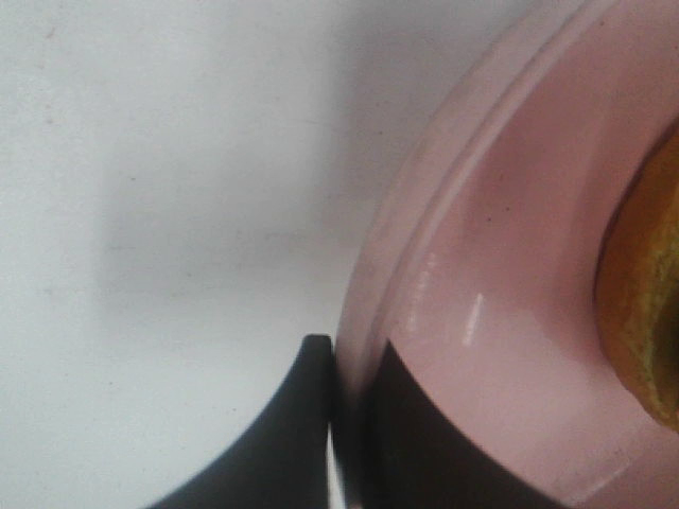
Range to the pink plate at pixel (499, 277) (inches)? Leave out the unit.
5.2
